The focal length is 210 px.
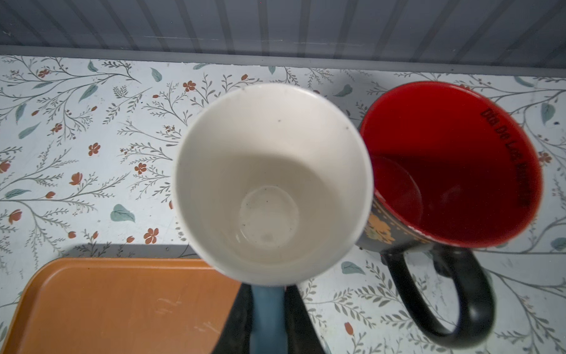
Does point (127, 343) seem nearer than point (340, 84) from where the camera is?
Yes

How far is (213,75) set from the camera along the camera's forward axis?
0.963 feet

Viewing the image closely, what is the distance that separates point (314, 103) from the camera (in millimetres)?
83

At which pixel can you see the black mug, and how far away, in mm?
(450, 164), 188 mm

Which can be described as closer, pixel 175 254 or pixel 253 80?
pixel 175 254

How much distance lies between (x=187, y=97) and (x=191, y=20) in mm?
108

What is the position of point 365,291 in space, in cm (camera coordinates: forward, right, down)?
(21.1, 7.9, 10.3)

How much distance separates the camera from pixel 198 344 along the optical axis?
0.190 m

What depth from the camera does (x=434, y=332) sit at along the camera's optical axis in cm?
14.8

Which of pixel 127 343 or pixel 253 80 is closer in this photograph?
pixel 127 343

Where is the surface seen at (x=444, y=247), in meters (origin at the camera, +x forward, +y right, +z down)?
(0.124, 0.090, 0.036)

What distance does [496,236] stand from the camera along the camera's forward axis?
12.4 cm

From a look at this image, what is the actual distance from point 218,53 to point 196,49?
36 mm

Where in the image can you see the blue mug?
[272,183]

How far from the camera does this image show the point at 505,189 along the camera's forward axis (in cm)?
14.4

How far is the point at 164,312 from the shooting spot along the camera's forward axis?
0.197 m

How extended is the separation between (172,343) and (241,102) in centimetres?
21.8

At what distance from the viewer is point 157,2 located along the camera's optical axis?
10.60 inches

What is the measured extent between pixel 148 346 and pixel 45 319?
11.0 cm
